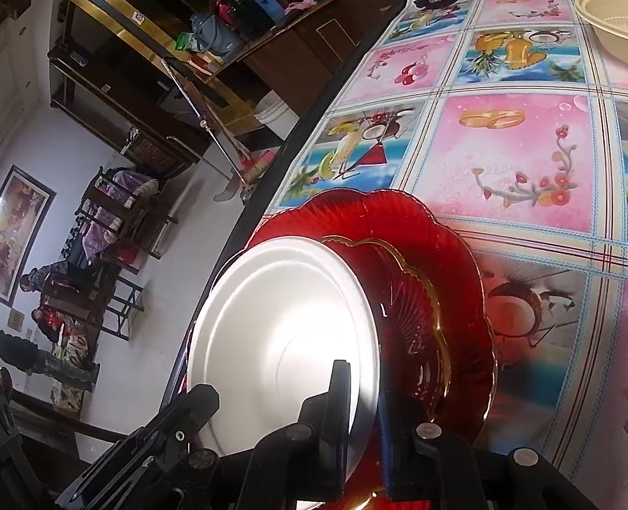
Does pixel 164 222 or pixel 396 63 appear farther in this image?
pixel 164 222

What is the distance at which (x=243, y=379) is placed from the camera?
17.5 centimetres

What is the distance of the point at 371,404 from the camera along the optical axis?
9.5cm

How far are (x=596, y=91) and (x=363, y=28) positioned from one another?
1350 mm

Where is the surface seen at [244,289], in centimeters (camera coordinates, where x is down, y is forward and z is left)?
(1.9, 17.6, 3.9)

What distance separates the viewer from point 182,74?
182.2 cm

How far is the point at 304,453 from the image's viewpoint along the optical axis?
0.230ft

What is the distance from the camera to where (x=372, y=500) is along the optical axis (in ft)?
0.332

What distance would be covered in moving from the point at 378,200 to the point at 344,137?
16.1 cm

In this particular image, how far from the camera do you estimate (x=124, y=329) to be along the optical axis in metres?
2.699

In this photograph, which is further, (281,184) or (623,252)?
(281,184)

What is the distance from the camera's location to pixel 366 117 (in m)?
0.297

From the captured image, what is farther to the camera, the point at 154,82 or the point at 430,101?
the point at 154,82

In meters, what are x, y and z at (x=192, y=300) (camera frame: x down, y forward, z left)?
(0.279, 1.958, 0.796)

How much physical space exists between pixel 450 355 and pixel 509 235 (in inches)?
3.28

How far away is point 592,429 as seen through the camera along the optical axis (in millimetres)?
81

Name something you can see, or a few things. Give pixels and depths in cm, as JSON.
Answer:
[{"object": "large red plate", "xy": [453, 263], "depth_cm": 12.4}, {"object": "white plate", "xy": [282, 345], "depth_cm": 18.1}, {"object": "gold-rimmed plate", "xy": [417, 325], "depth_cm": 13.7}]

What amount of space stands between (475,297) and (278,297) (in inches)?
4.13
